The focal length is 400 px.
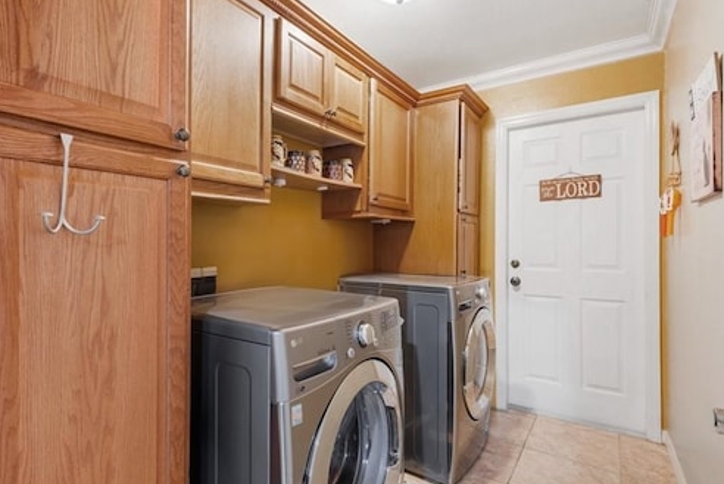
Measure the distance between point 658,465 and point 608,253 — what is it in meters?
1.23

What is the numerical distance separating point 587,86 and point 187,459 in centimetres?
306

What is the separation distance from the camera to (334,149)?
2.34 m

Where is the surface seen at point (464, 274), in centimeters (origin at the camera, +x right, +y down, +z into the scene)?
(68, 23, 278)

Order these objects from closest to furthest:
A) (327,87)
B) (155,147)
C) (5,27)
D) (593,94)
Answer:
(5,27) → (155,147) → (327,87) → (593,94)

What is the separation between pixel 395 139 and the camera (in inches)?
101

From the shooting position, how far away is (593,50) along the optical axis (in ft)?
8.93

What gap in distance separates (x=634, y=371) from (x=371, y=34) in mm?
2621

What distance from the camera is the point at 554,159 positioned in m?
2.90

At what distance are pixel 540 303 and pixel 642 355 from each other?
0.63 m

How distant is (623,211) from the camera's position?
270 centimetres

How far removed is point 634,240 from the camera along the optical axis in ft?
8.75

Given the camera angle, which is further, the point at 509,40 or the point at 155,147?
the point at 509,40

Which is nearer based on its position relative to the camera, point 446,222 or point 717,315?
point 717,315

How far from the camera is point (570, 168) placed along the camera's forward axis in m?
2.86

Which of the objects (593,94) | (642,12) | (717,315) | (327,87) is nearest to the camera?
(717,315)

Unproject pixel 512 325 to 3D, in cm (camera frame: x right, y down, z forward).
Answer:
(108, 62, 300)

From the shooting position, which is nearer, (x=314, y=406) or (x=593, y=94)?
(x=314, y=406)

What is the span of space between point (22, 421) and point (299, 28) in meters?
1.72

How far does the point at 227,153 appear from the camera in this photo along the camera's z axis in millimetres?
1392

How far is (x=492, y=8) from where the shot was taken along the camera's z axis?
215 cm

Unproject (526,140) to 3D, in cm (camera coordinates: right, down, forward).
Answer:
(114, -71, 298)

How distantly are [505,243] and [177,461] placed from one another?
8.61 ft
